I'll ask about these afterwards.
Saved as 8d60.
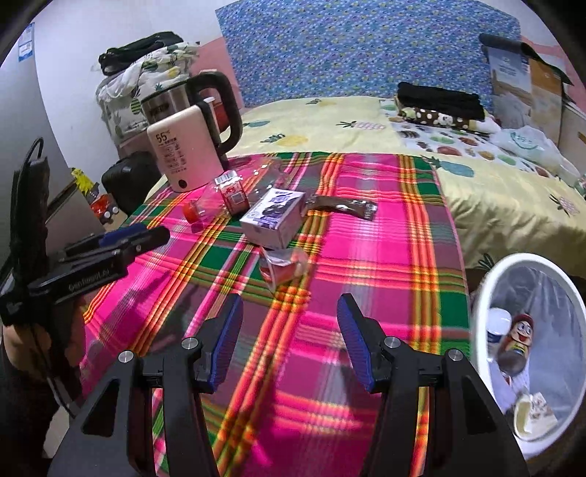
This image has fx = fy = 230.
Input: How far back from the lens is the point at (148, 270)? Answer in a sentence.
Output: It's roughly 0.278 m from the lens.
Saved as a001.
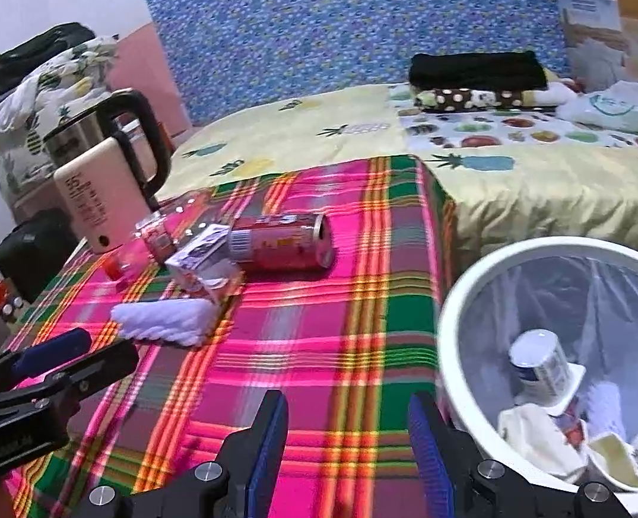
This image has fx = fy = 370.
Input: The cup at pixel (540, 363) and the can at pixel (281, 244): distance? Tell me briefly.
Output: Estimated: 0.243 m.
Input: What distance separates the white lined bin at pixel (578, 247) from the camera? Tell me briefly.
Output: 0.268 m from the camera.
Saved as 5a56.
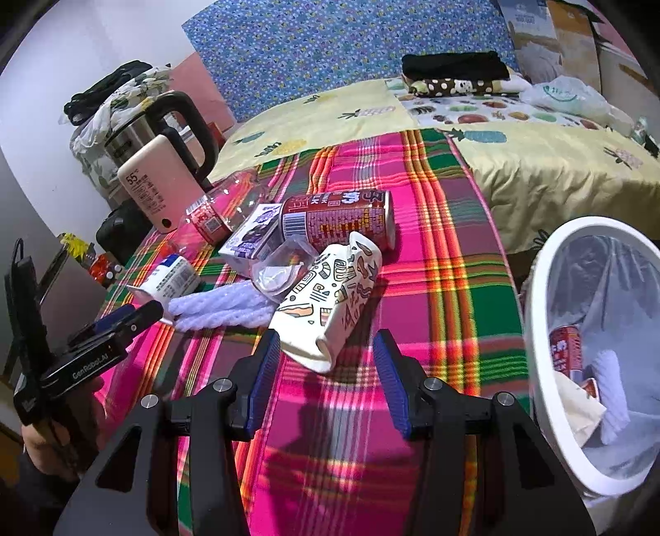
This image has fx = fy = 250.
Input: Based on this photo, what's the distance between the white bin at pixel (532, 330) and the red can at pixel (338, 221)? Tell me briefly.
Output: 0.152 m or so.
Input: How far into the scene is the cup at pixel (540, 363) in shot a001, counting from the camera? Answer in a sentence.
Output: It's roughly 0.260 m from the lens.
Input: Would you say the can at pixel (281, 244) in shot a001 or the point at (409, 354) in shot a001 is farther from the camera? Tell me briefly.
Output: the can at pixel (281, 244) in shot a001
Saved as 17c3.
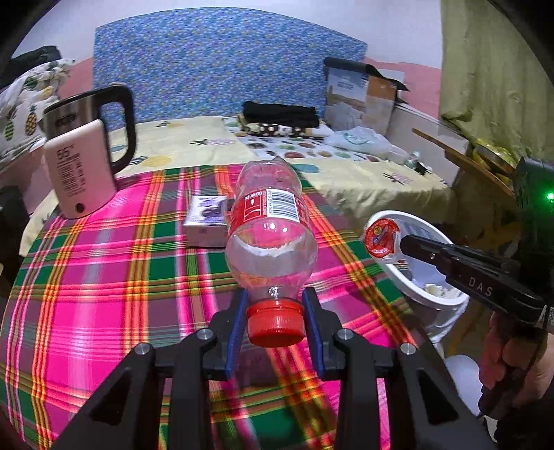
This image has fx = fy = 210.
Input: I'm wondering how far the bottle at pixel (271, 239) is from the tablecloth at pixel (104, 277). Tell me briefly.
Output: Around 0.230 m, point to point.
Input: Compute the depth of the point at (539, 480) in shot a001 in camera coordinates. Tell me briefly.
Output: Looks like 0.129 m.
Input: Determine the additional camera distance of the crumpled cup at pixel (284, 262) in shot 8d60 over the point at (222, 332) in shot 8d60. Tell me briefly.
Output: 0.122 m behind.
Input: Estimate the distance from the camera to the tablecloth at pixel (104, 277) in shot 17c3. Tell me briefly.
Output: Depth: 0.199 m.
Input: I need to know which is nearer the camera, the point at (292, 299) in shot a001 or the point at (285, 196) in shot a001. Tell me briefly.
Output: The point at (292, 299) in shot a001, it seems.
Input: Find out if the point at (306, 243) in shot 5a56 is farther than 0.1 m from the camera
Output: Yep.
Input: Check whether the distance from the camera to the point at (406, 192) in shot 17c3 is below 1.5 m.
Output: Yep.
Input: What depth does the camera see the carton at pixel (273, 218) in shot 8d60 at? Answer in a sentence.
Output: Its depth is about 0.240 m.
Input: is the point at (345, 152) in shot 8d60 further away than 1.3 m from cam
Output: Nope.
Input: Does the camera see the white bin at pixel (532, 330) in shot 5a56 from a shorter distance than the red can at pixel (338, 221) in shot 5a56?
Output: Yep.
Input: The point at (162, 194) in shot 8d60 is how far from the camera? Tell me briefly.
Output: Somewhere near 0.449 m.
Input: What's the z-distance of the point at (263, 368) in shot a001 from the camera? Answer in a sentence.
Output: That's 0.248 m.
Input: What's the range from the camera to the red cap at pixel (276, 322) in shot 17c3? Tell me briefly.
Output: Maybe 0.095 m.
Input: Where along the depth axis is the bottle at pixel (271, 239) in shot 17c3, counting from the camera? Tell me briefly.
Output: 0.115 m.
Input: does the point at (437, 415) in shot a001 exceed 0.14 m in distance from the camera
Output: Nope.
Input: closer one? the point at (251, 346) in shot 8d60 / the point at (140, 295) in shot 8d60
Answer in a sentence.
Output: That would be the point at (251, 346) in shot 8d60.
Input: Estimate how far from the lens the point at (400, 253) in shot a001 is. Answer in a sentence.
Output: I'd estimate 0.320 m.
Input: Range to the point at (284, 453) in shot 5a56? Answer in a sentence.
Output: The camera is 0.126 m from the point at (284, 453) in shot 5a56.
